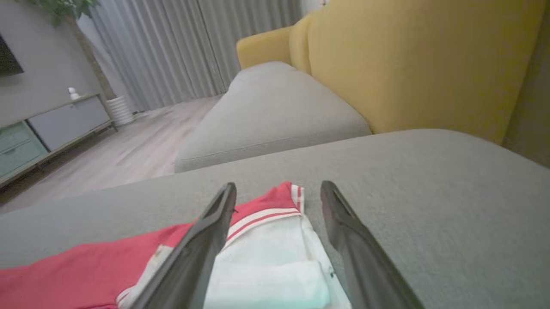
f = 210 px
### is the camera less than 9 cm away from the white panel @ [266, 265]
Yes or no?
no

### Please give distance of the white panel @ [266, 265] from point [329, 81]. In cm, please.
Straight line: 97.1 cm.

### How far is point [386, 233] from where the picture was taken, in cm?
The depth is 19.1 cm.

### Which of point [276, 195] and point [393, 281] is at the greater distance from the camera?
Looks like point [276, 195].

### distance from camera to point [329, 81], in cm?
Looks like 96.8 cm.

### Determine the distance from point [209, 44] to point [276, 195]. In cm, please.
Around 362.3 cm, point to point.

### What distance separates point [195, 277] from the camera, in cm?
It's roughly 6.5 cm from the lens.

### Nearer to camera: point [209, 44], or point [47, 106]?
The nearer one is point [47, 106].

